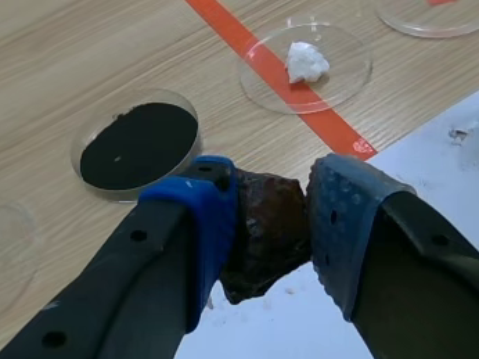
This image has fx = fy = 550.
Input: How wide is the rough dark brown mineral at pixel x=272, y=241 where the fingers would close on it? Give it in inches.
Output: Maybe 0.8in.
Input: How long does the rough dark brown mineral at pixel x=272, y=241 measure from end to end? Give it in inches.
Output: It's 1.3in long.
